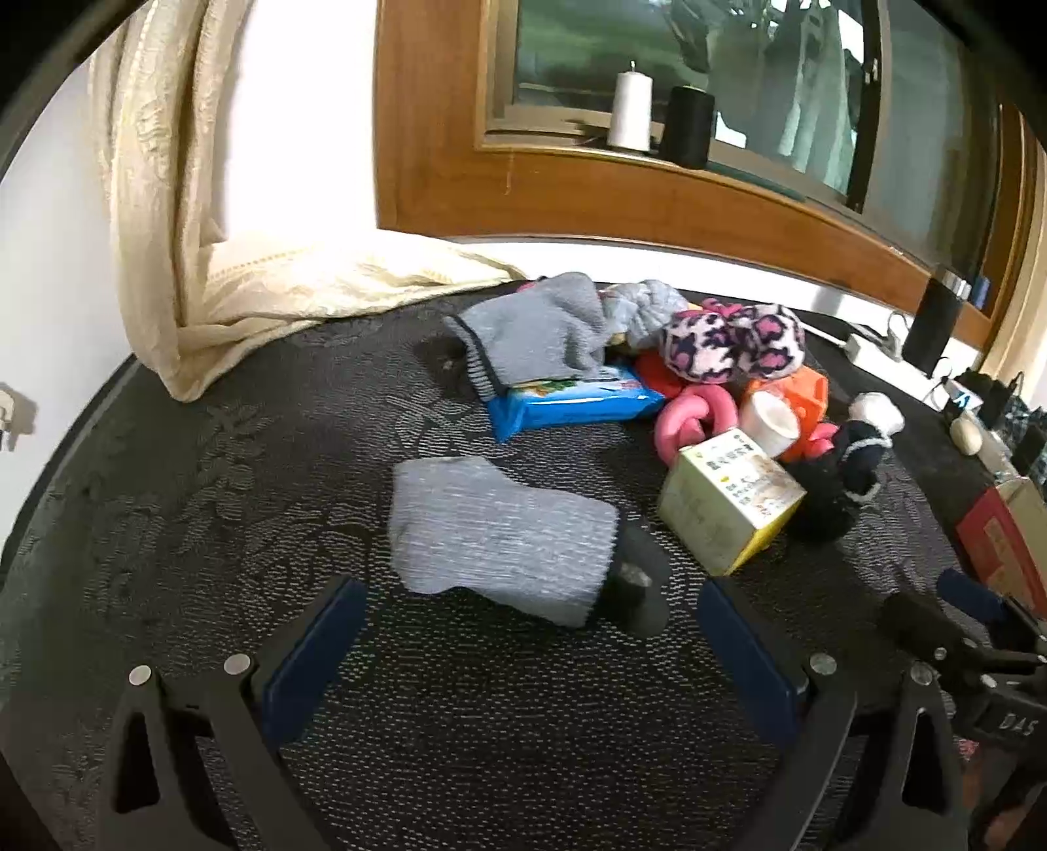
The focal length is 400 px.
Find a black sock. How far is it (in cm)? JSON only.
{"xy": [845, 472], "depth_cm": 16.6}
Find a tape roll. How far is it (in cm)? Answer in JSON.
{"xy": [773, 416], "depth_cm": 20.1}
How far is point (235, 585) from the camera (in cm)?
15.3
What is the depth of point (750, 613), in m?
0.084
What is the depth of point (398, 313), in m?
0.351
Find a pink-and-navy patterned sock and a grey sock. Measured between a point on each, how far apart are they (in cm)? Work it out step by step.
Pink-and-navy patterned sock: at (733, 341), depth ≈ 19.7 cm
Grey sock: at (498, 544), depth ≈ 13.0 cm
Offset in the image plane ≈ 15.5 cm
Depth offset = 19.7 - 13.0 = 6.7 cm
Distance = sqrt(offset in the image plane^2 + depth offset^2) = sqrt(15.5^2 + 6.7^2) = 16.9 cm
